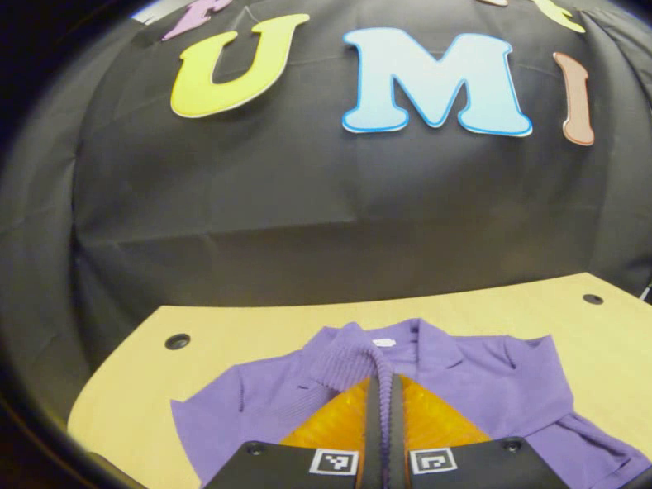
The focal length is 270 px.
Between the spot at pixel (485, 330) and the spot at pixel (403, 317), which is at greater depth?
The spot at pixel (403, 317).
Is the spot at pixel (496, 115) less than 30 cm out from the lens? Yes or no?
No.
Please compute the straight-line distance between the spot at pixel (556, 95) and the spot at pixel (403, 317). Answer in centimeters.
About 69.6 cm.
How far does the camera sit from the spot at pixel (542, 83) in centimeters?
About 34.2 cm.
